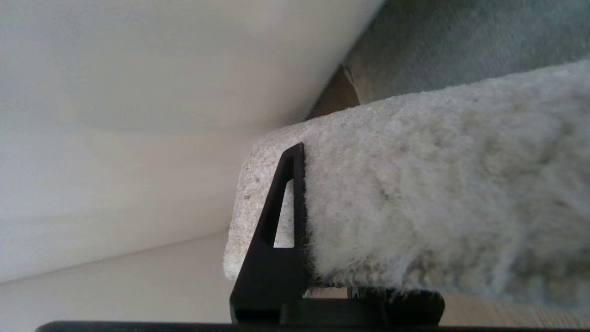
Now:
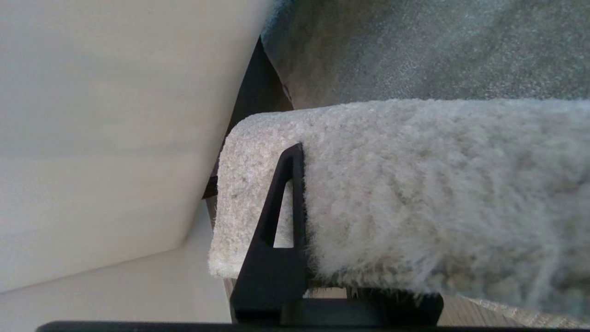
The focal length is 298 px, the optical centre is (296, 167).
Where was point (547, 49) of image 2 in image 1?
out of view
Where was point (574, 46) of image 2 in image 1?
out of view
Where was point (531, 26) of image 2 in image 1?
out of view
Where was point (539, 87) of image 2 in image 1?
out of view
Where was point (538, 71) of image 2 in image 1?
out of view
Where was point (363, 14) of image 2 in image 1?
out of view
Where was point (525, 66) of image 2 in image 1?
out of view
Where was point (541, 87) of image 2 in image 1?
out of view
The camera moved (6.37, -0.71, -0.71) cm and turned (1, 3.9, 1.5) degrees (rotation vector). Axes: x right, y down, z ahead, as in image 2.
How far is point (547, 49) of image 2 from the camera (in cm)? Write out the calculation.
Same point in image 1: out of view, so can't triangulate
Estimated depth ≈ 19.5 cm
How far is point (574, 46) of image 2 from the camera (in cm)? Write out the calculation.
Same point in image 1: out of view, so can't triangulate
Estimated depth ≈ 18.4 cm
